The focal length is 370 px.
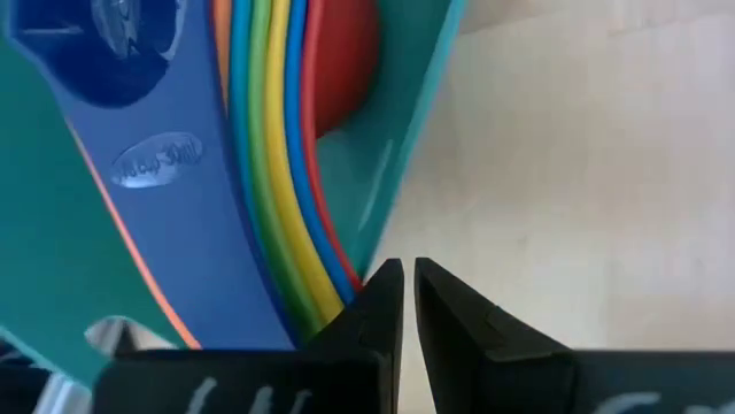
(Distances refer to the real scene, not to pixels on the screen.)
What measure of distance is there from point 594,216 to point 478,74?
0.062 meters

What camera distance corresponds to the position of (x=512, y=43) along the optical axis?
0.116 metres

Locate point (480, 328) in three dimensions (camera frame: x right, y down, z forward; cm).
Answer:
(2.0, 2.1, 6.5)

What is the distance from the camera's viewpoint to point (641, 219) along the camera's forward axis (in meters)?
0.119

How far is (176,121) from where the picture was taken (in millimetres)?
81

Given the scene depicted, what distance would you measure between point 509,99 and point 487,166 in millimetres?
23

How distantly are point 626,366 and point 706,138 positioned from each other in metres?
0.109

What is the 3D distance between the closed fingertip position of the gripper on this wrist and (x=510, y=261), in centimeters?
5.3

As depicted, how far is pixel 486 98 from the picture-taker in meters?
0.124

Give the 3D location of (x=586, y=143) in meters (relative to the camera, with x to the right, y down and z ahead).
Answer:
(0.070, -0.021, 0.118)

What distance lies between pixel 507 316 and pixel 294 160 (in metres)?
0.057

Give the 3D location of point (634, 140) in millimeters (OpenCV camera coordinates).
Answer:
(82, -21, 113)

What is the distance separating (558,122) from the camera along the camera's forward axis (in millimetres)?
119

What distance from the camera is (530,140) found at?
0.406 ft

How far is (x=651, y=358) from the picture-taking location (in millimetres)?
35

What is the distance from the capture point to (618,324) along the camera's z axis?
5.24 inches

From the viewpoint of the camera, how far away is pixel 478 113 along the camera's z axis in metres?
0.127

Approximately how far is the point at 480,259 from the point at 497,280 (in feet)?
0.035

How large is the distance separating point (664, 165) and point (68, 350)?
22.3 centimetres

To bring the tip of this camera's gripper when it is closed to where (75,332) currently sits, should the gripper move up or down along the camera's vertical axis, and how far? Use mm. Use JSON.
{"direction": "down", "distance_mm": 31}

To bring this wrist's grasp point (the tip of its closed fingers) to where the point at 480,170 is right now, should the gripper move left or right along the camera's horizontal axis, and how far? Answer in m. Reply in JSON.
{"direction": "right", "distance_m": 0.030}

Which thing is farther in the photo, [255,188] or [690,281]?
[690,281]

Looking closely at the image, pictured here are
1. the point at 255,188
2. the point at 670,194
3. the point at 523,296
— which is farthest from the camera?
the point at 523,296

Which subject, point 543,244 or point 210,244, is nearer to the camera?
point 210,244

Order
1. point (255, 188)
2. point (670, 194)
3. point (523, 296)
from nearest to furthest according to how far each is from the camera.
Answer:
point (255, 188)
point (670, 194)
point (523, 296)

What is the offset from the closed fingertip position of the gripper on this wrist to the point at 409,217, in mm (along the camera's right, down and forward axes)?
(6, -15, 40)

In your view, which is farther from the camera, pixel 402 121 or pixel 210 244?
pixel 402 121
